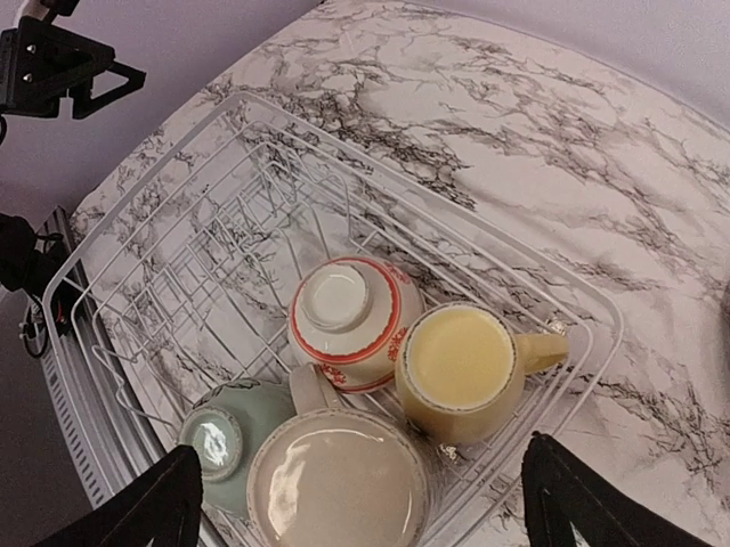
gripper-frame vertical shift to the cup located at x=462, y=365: 2.9 cm down.
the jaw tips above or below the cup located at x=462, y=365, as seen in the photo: Below.
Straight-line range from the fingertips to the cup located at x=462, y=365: 9.5 cm.
